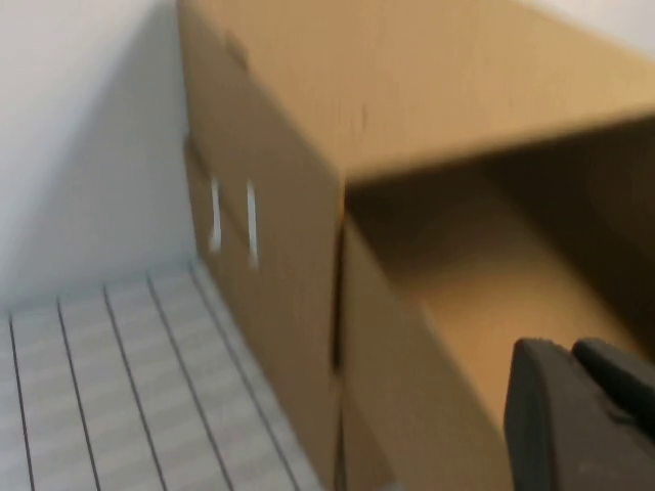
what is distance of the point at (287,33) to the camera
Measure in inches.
18.2 in
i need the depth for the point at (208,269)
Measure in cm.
68.2 cm
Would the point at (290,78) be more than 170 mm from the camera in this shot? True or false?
true
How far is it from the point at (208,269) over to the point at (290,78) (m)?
0.328 m
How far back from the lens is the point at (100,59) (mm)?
540 mm
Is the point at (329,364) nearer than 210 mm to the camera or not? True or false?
false
